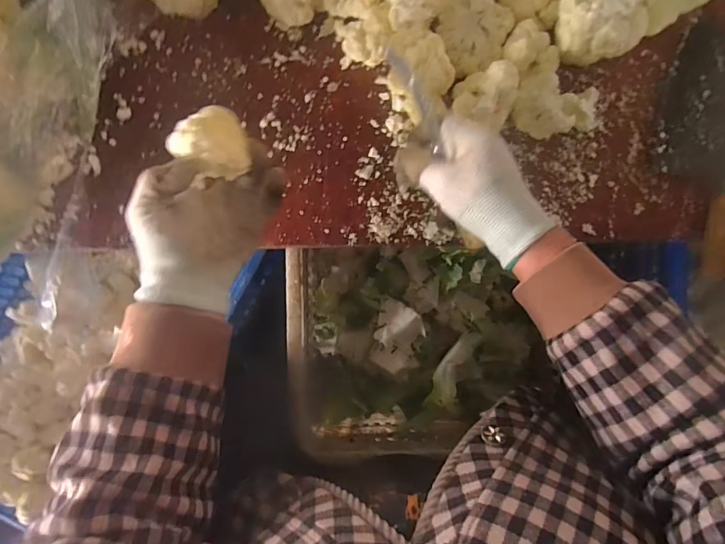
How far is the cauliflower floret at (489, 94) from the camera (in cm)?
40.1
